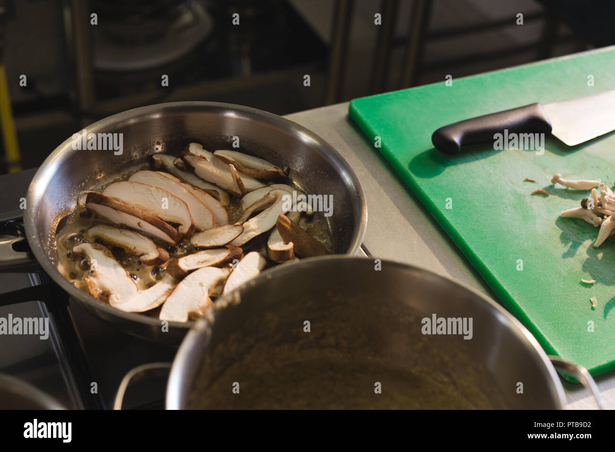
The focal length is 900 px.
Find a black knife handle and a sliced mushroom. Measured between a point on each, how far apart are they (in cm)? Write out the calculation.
Black knife handle: at (490, 128), depth ≈ 88.0 cm
Sliced mushroom: at (130, 218), depth ≈ 74.0 cm
Difference across the image ≈ 33.7 cm
Depth difference = 88.0 − 74.0 = 14.0 cm
Total distance = √(difference across the image² + depth difference²) = √(33.7² + 14.0²) = 36.5 cm
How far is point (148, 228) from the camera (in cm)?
74.0
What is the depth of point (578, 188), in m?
0.845
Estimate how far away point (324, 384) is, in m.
0.624
